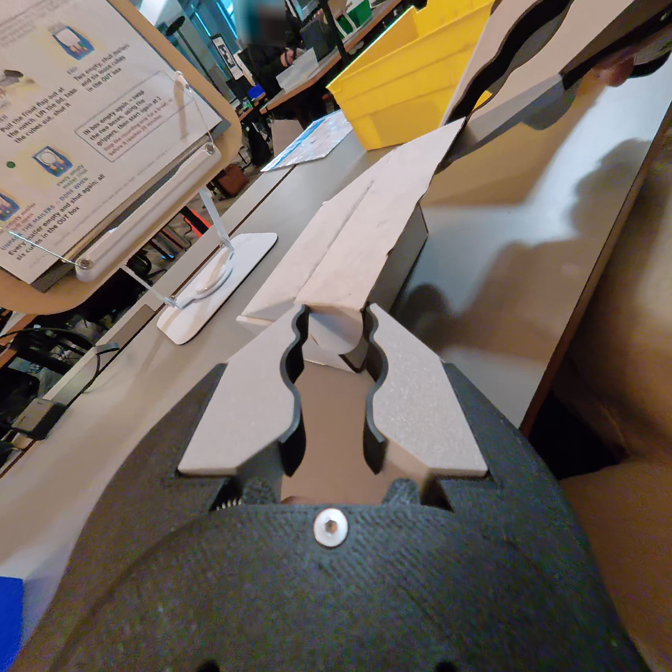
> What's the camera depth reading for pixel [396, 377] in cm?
8.9 cm
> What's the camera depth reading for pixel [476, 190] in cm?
26.9 cm
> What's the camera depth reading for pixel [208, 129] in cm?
34.5 cm
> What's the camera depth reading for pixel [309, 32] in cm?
213.2 cm
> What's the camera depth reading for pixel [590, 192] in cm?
20.3 cm
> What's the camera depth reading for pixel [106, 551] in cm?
5.0 cm
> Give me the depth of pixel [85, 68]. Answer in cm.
29.6 cm
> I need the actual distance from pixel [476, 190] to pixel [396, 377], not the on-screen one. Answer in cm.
26.2 cm
